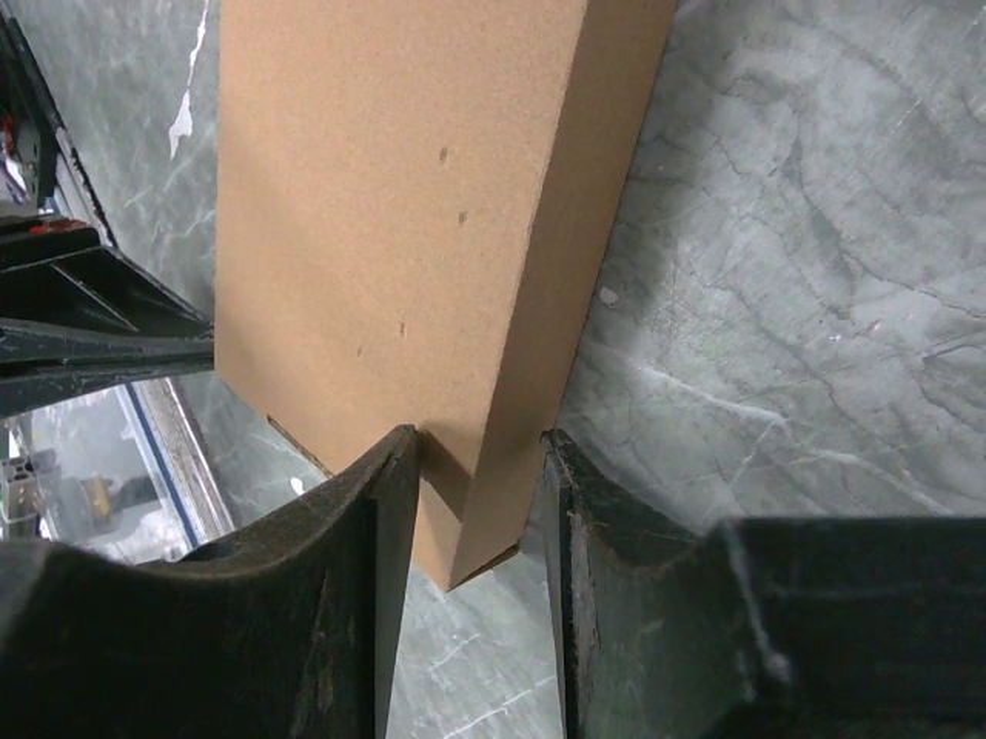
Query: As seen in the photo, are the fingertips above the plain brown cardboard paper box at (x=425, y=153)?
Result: no
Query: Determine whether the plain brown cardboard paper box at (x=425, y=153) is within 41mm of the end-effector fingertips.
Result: no
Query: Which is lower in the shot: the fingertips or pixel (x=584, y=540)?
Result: pixel (x=584, y=540)
